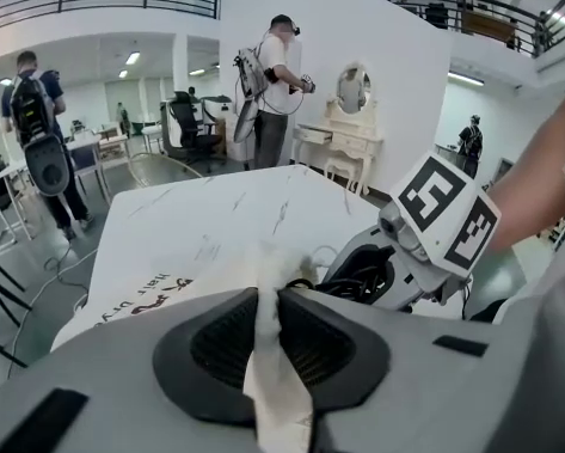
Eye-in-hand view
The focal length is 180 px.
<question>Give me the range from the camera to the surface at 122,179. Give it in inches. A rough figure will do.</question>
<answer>Maybe 81 inches.</answer>
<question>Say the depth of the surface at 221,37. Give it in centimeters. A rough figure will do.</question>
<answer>234 centimeters from the camera.</answer>
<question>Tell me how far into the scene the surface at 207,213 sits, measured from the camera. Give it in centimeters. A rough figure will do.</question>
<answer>Approximately 41 centimeters.</answer>
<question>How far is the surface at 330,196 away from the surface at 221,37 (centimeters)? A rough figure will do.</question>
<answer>Straight line: 432 centimeters.</answer>
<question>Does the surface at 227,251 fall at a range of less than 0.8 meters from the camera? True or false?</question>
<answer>true</answer>
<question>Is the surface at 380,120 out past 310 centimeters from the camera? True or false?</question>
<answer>false</answer>
